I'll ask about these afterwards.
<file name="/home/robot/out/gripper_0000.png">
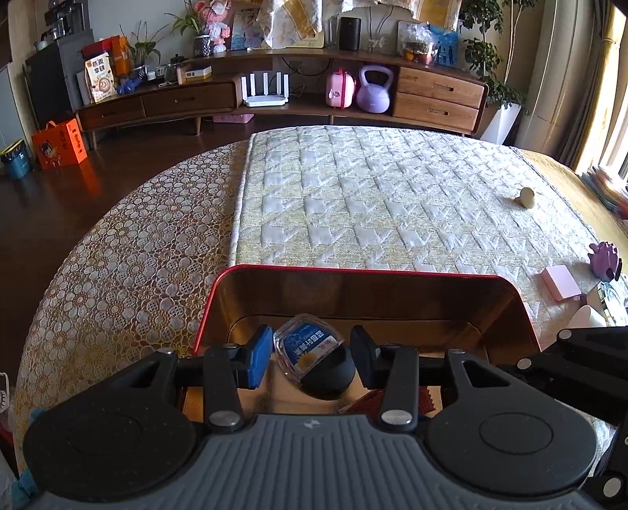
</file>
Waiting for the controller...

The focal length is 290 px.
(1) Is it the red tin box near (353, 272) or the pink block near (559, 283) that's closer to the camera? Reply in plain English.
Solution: Of the pink block near (559, 283) and the red tin box near (353, 272), the one nearer the lens is the red tin box.
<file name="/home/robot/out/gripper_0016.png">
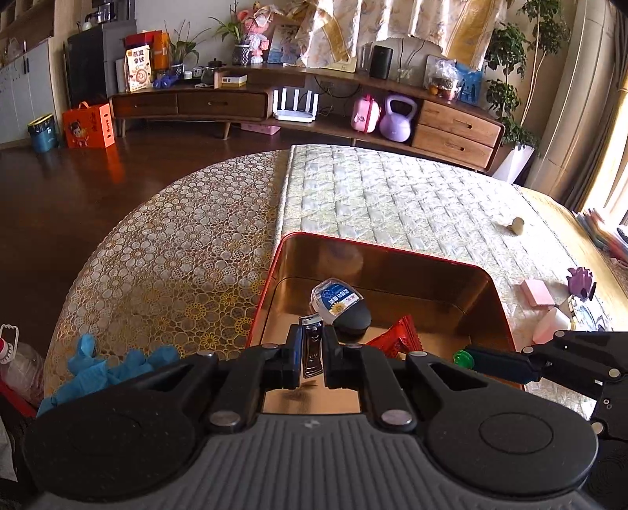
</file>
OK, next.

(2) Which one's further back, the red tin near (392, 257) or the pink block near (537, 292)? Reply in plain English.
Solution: Between the red tin near (392, 257) and the pink block near (537, 292), the more distant from the lens is the pink block.
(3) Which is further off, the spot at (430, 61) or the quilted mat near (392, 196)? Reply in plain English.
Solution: When the spot at (430, 61) and the quilted mat near (392, 196) are compared by camera distance, the farther is the spot at (430, 61).
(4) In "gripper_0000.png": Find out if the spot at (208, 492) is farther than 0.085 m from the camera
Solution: No
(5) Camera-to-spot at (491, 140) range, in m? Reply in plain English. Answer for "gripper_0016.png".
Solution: Looking through the camera, the spot at (491, 140) is about 1.37 m away.
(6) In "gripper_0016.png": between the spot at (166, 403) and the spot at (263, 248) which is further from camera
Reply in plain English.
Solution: As for the spot at (166, 403) and the spot at (263, 248), the farther away is the spot at (263, 248).
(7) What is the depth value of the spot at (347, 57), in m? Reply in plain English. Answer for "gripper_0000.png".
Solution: The spot at (347, 57) has a depth from the camera of 1.24 m.
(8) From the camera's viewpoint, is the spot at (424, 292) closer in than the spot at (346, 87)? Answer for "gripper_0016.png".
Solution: Yes
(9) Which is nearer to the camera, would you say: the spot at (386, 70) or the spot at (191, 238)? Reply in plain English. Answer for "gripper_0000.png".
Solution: Measured from the camera, the closer of the spot at (386, 70) and the spot at (191, 238) is the spot at (191, 238).
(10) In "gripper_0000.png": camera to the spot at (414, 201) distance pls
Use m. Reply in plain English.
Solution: The distance from the camera to the spot at (414, 201) comes out to 0.32 m.
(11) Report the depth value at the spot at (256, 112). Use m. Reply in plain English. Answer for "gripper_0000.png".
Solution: In camera coordinates, the spot at (256, 112) has a depth of 1.44 m.
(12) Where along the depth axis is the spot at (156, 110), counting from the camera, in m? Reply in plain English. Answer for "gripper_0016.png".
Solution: Looking through the camera, the spot at (156, 110) is about 1.53 m away.
